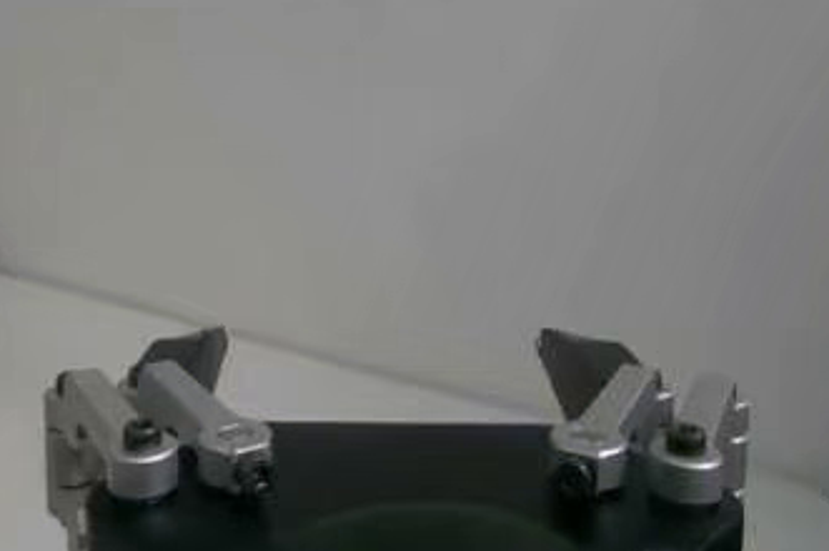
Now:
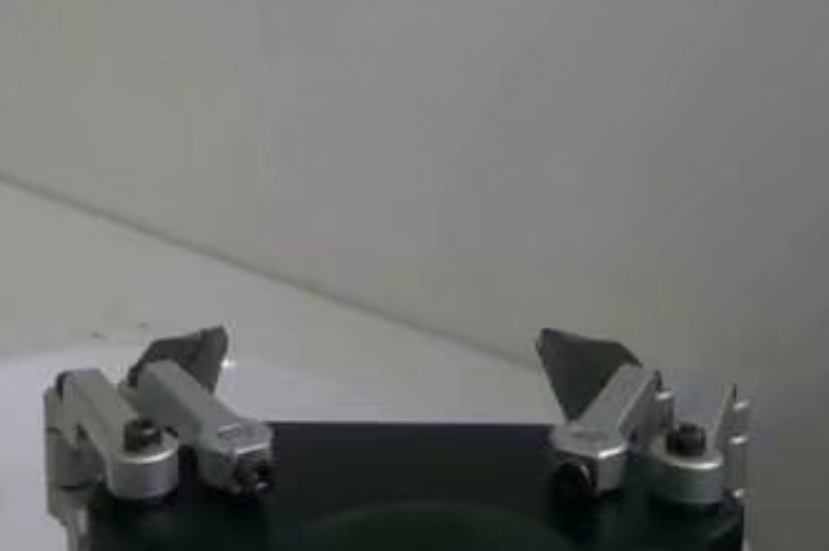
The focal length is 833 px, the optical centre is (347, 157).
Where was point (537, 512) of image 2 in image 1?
on the gripper
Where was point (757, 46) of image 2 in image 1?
out of view
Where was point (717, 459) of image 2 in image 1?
on the gripper
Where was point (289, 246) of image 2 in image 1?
[388, 341]
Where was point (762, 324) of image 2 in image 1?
out of view
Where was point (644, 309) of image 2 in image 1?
[758, 376]
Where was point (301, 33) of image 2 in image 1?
[383, 132]
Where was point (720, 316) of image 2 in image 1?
out of view
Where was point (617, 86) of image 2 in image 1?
[708, 158]
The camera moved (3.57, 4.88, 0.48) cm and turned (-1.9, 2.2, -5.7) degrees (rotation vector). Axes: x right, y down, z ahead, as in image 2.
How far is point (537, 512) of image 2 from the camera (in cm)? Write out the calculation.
Same point in image 1: it moves with the camera, so can't triangulate
Depth ≈ 14.2 cm
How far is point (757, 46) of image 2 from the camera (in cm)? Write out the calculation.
Same point in image 1: out of view, so can't triangulate
Depth ≈ 49.5 cm
